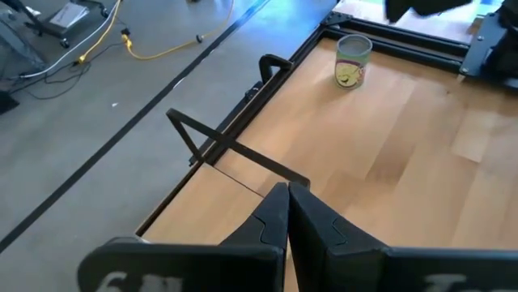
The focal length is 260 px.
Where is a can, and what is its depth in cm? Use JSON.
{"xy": [354, 44], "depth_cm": 50.8}
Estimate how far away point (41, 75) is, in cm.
229.0
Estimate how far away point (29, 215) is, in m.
1.52
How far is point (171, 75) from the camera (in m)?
2.04
